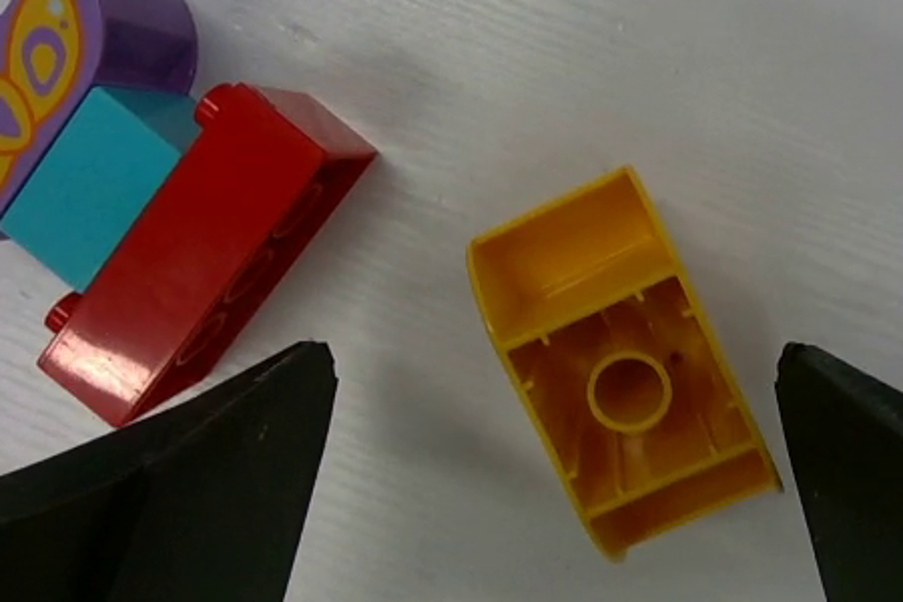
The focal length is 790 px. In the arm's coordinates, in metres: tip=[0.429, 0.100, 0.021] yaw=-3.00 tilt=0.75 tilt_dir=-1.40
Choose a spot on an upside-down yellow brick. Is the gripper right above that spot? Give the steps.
Upside-down yellow brick: pixel (617, 364)
Spot straight below the gripper: (551, 360)
Offset right in the image ≈ 0.012 m
Offset up in the image ≈ 0.004 m
Image right, in the arm's axes = (cos(yaw), sin(yaw)) = (cos(-3.00), sin(-3.00)) = (-0.990, -0.141)
Image up, in the arm's axes = (-sin(yaw), cos(yaw)) = (0.141, -0.990)
Move = offset right · image right + offset up · image up = 0.012 · (-0.990, -0.141) + 0.004 · (0.141, -0.990) = (-0.011, -0.006) m
Goal = tip + move = (0.429, 0.100) + (-0.011, -0.006) = (0.418, 0.094) m
Distance to move = √((-0.011)² + (-0.006)²) = 0.013 m
Lined up (within 0.02 m)? 0.013 < 0.02, so yes
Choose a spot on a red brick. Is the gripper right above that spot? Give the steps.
Red brick: pixel (207, 253)
Spot straight below the gripper: (551, 360)
Offset right in the image ≈ -0.057 m
Offset up in the image ≈ 0.022 m
Image right, in the arm's axes = (cos(yaw), sin(yaw)) = (cos(-3.00), sin(-3.00)) = (-0.990, -0.141)
Image up, in the arm's axes = (-sin(yaw), cos(yaw)) = (0.141, -0.990)
Move = offset right · image right + offset up · image up = -0.057 · (-0.990, -0.141) + 0.022 · (0.141, -0.990) = (0.060, -0.014) m
Goal = tip + move = (0.429, 0.100) + (0.060, -0.014) = (0.489, 0.086) m
Distance to move = √(0.060² + (-0.014)²) = 0.062 m
Lined up (within 0.02 m)? 0.062 ≥ 0.02, so no
